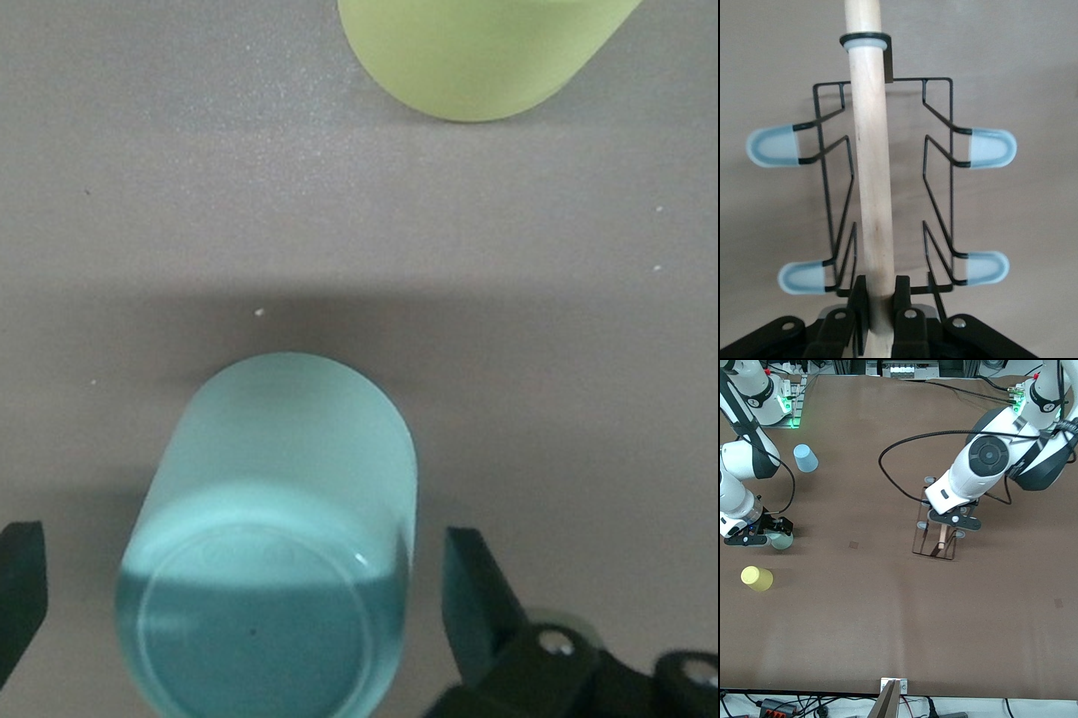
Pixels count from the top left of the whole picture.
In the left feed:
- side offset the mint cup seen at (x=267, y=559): right by 0.005 metres
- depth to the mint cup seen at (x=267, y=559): 0.123 metres
